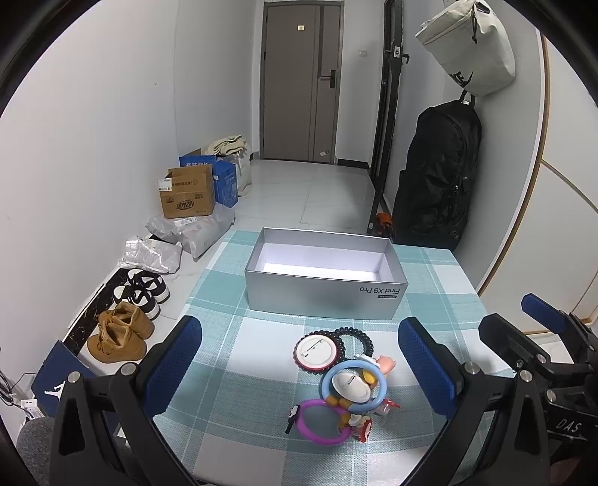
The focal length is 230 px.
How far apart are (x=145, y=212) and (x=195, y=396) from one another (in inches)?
42.03

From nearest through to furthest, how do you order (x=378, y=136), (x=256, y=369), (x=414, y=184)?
1. (x=256, y=369)
2. (x=414, y=184)
3. (x=378, y=136)

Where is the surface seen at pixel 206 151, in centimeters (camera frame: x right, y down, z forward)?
(-62.3, -69.5, 135.6)

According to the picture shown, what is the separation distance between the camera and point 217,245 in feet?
3.59

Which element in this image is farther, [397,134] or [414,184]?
[397,134]

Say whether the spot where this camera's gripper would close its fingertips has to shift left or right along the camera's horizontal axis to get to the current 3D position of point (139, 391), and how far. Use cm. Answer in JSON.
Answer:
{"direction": "left", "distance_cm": 5.2}

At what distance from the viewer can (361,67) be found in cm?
168.8

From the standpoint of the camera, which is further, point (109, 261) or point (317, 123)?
point (317, 123)

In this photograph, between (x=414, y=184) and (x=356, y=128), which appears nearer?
(x=414, y=184)

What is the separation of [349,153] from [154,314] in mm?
2348

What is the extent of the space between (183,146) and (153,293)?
3.003 feet

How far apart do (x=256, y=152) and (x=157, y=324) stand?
7.367 feet

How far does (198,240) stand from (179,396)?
89.0 centimetres

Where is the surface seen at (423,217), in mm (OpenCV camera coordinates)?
(323, -98, 530)

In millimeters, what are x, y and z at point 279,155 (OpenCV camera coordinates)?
(-212, -1130, 2439)

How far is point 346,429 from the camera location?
0.490 feet

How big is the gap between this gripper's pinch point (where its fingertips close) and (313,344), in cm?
11.2

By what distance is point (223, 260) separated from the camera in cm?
34.8

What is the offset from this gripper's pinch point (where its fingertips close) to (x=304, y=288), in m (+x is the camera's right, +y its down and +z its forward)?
(0.007, 0.001, 0.115)

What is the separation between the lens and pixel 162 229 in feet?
3.24

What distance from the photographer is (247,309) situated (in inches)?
10.82

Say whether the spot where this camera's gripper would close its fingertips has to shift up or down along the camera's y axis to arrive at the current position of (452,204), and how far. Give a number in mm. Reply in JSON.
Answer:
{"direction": "up", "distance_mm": 157}

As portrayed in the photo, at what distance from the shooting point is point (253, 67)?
5.878 ft

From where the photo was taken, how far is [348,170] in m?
2.28

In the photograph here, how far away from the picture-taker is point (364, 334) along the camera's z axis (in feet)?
0.80

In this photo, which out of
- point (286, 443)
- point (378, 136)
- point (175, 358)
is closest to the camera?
point (175, 358)

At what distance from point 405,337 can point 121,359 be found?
2.697 feet
